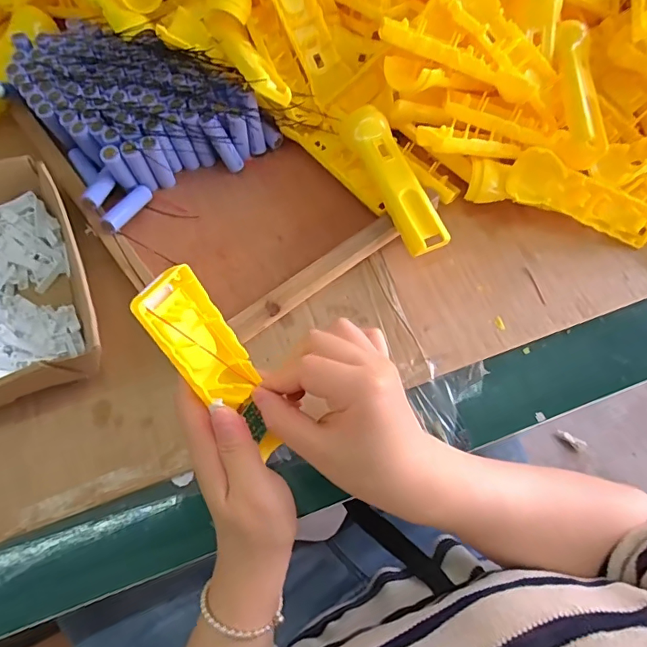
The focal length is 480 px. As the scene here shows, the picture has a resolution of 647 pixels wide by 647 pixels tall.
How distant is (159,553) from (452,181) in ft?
1.493

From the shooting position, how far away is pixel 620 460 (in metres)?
1.134

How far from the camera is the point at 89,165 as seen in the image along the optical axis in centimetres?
50.0

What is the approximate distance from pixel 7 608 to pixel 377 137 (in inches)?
20.56

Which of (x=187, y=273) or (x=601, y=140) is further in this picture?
(x=601, y=140)

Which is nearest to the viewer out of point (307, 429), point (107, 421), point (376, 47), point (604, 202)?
point (307, 429)

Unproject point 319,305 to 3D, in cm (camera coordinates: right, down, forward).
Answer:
(-0.4, -1.7, 46.4)

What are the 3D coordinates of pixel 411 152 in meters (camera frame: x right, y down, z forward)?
(0.098, -0.190, 0.529)

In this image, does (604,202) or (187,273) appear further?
(604,202)

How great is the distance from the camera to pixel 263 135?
1.684ft

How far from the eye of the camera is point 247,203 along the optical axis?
505 millimetres

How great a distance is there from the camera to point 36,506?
1.314 feet

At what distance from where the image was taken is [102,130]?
0.457 metres

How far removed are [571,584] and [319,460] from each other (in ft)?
0.552

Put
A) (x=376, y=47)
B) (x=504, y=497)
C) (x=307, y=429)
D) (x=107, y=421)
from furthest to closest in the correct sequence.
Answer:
1. (x=376, y=47)
2. (x=107, y=421)
3. (x=504, y=497)
4. (x=307, y=429)

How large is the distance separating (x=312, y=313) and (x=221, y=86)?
0.248 metres

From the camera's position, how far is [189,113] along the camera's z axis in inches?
18.24

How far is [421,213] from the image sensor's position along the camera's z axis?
0.458 metres

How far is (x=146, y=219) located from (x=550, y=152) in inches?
15.97

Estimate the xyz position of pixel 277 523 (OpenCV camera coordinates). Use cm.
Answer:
(-2.8, 12.2, 29.0)

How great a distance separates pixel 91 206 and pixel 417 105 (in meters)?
0.337

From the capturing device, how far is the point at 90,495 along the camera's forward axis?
40.4 centimetres

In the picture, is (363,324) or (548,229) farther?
(548,229)
